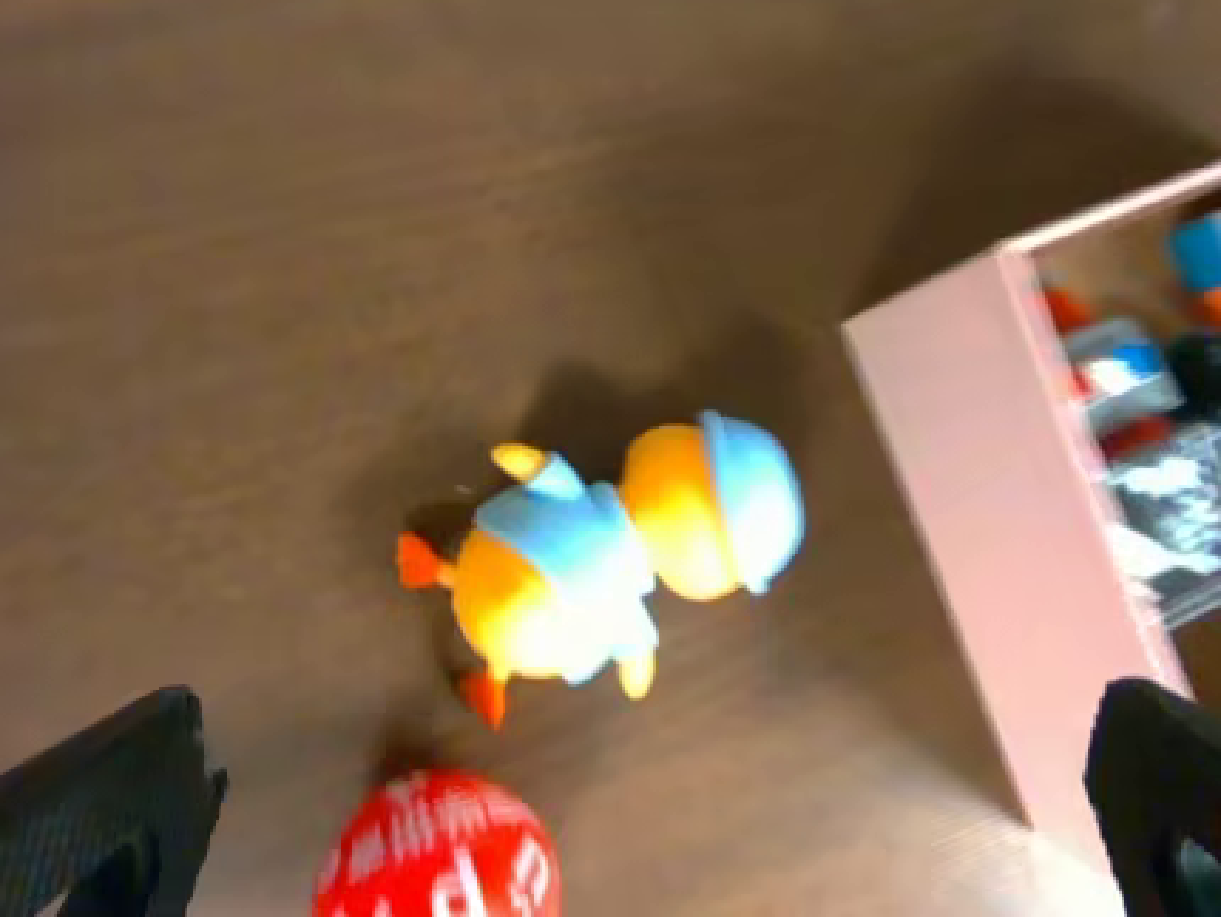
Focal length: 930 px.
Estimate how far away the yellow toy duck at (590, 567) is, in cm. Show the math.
Physical span ≈ 9.9 cm
Edges: (452, 593), (801, 529)
Span in pixels = √((801 - 452)² + (593 - 529)²) = 355 px
Distance = focal length × physical span / span in pixels = 930 × 9.9 / 355 = 25.9 cm
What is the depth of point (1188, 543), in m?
0.240
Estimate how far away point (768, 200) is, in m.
0.314
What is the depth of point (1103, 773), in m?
0.095
